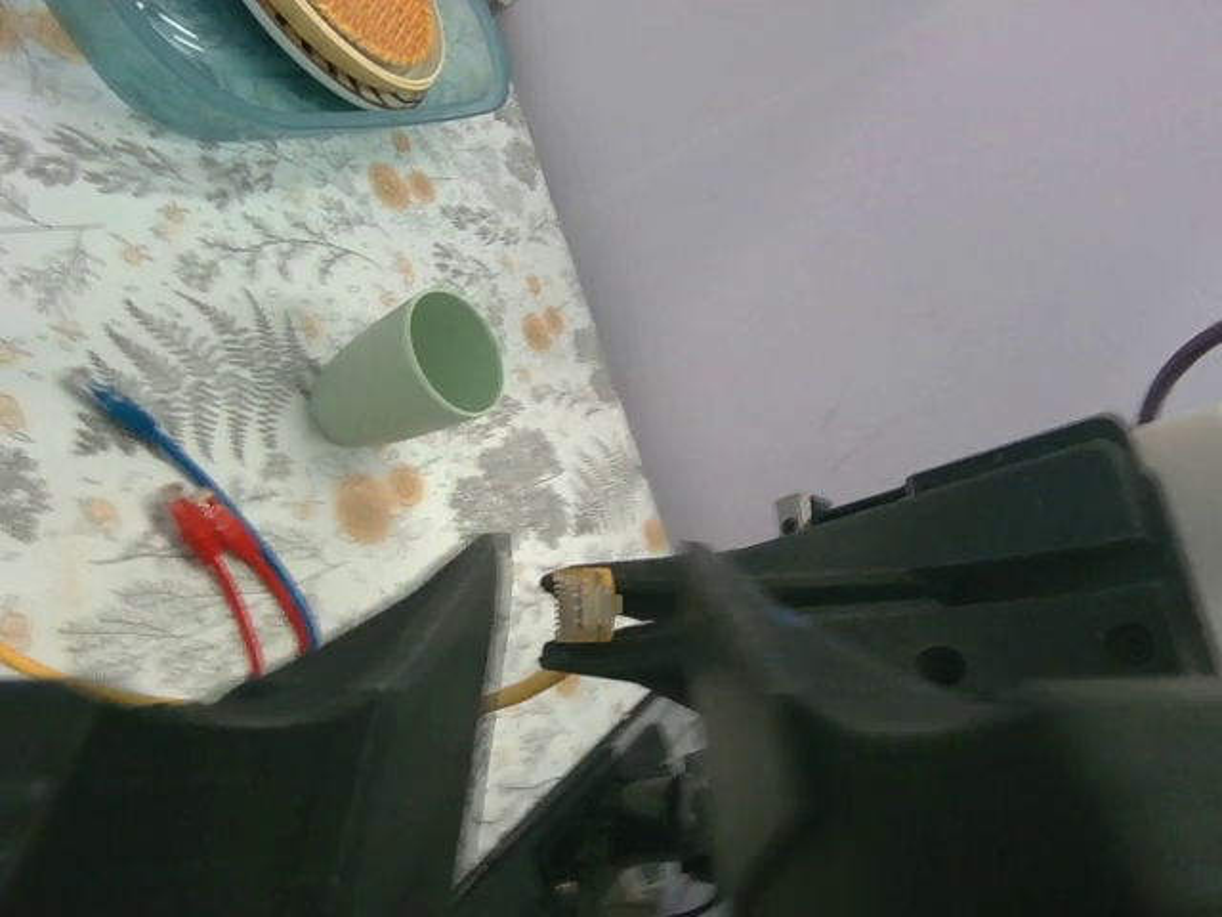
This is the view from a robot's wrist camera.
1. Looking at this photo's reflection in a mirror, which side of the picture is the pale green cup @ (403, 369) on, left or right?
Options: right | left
right
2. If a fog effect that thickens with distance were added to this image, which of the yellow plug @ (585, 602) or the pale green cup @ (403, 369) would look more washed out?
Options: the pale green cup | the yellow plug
the pale green cup
